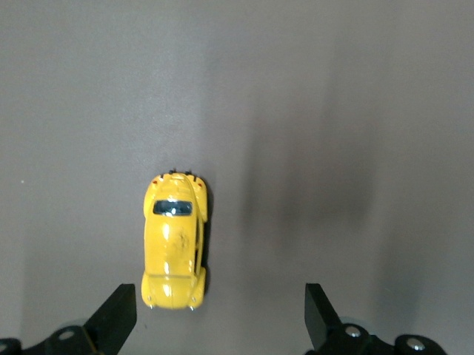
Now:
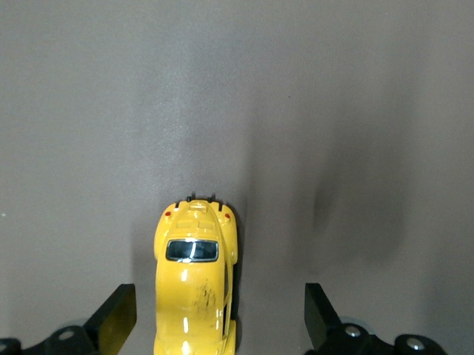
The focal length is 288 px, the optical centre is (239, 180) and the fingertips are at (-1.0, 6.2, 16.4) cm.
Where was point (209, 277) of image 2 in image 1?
[184, 226]
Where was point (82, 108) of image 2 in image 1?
[88, 99]
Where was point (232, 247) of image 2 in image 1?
[203, 208]
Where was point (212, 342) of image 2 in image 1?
[186, 276]
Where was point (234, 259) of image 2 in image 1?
[204, 218]
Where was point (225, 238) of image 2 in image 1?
[198, 200]
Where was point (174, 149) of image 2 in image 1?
[160, 133]
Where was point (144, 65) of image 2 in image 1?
[138, 68]
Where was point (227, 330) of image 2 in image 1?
[198, 271]
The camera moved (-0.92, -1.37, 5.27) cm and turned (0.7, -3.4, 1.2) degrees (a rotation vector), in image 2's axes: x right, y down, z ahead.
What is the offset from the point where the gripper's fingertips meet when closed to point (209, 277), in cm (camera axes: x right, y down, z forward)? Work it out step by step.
Same point in image 1: (184, 226)
Lens distortion: small
Corrected for the turn = (184, 226) rotated by (-0.7, 3.4, -1.2) degrees = (202, 230)
Parallax in y = 230 - 277 = -47 px
Pixels from centre = 230 - 180 = 50 px
Depth = (focal length × move down - pixels from centre × move ahead) / parallax = (288 × (-1.37) - 50 × 5.27) / (-47) = (-394.56 - 263.5) / (-47) = -658.06 / (-47) = 14.0 cm
Right of the camera = (x - centre x) × depth / focal length = (209 - 239) × 14.0 / 288 = -1.5 cm
Down from the camera = (y - centre y) × depth / focal length = (277 - 180) × 14.0 / 288 = 4.7 cm
Offset = (right, down, depth) - fingertips = (-1.5, 4.7, 14.0) - (-1.0, 6.2, 16.4) = (-0.5, -1.5, -2.4) cm
Between the fingers? maybe
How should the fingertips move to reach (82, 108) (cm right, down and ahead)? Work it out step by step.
Same point in image 1: (88, 99)
Lens distortion: small
Corrected for the turn = (88, 99) rotated by (-0.7, 3.4, -1.2) degrees = (108, 108)
Parallax in x = 108 - 82 = 26 px
Pixels from centre = 108 - 239 = -131 px
Depth = (focal length × move right - pixels from centre × move ahead) / parallax = (288 × (-0.92) - (-131) × 5.27) / 26 = (-264.96 - (-690.37)) / 26 = 425.41 / 26 = 16.4 cm
Right of the camera = (x - centre x) × depth / focal length = (82 - 239) × 16.4 / 288 = -8.9 cm
Down from the camera = (y - centre y) × depth / focal length = (108 - 180) × 16.4 / 288 = -4.1 cm
Offset = (right, down, depth) - fingertips = (-8.9, -4.1, 16.4) - (-1.0, 6.2, 16.4) = (-7.9, -10.3, 0.0) cm
Between the fingers? no
